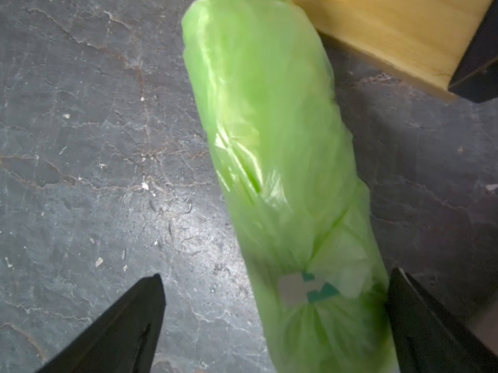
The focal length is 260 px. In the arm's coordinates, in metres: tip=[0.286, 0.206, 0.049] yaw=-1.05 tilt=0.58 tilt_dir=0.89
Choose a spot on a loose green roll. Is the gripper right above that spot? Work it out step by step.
Loose green roll: at (280, 165)
Spot straight below the gripper: (291, 260)
Error right in the image ~ 0.005 m, after correcting for the viewing angle (in raw pixels, the point is left of the landing spot)
Error up in the image ~ 0.045 m
Image right, in the arm's axes = (cos(yaw), sin(yaw)) = (cos(-1.05), sin(-1.05)) = (0.498, -0.867)
Image up, in the arm's axes = (-sin(yaw), cos(yaw)) = (0.867, 0.498)
Move = error right * image right + error up * image up = 0.005 * (0.498, -0.867) + 0.045 * (0.867, 0.498) = (0.042, 0.018) m
Target = tip + move = (0.286, 0.206) + (0.042, 0.018) = (0.328, 0.224) m
Length of the move = sqrt(0.042**2 + 0.018**2) = 0.046 m
Lined up (within 0.02 m)? 0.046 >= 0.02, so no
